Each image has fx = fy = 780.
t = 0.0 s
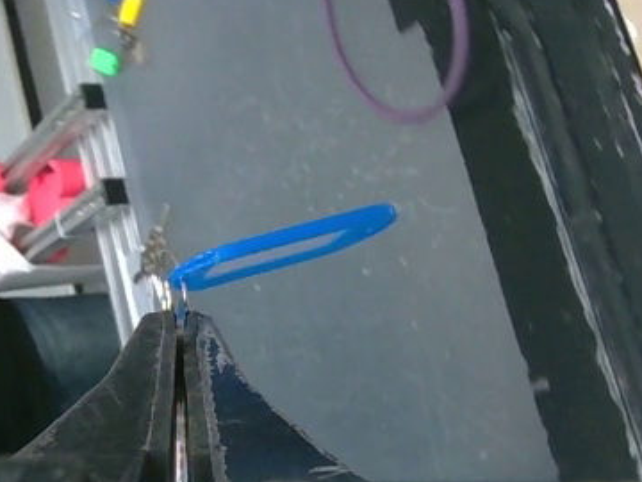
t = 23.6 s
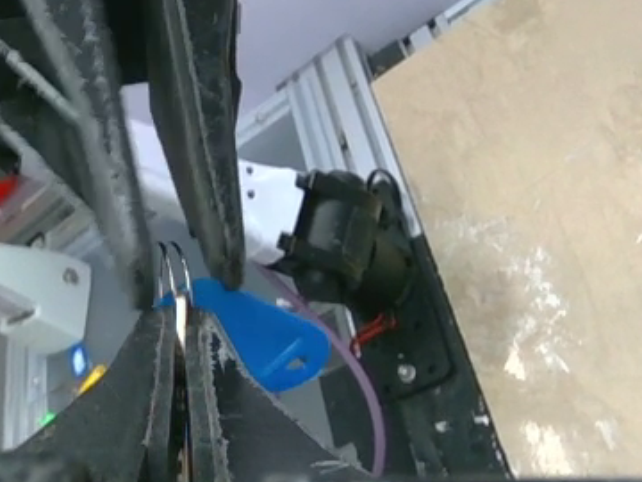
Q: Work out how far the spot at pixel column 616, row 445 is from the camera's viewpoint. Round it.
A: ~54 cm.
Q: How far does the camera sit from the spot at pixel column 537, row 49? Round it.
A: ~70 cm.
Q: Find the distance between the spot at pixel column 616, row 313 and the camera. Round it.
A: ~57 cm.
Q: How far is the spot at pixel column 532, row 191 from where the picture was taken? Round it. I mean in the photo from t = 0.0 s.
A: ~47 cm.
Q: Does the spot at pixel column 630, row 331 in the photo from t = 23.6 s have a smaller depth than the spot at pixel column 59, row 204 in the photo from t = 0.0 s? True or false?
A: True.
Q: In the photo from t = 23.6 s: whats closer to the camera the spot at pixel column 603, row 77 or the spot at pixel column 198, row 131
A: The spot at pixel column 198, row 131.
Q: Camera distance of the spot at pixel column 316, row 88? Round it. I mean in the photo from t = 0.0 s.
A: ~59 cm.
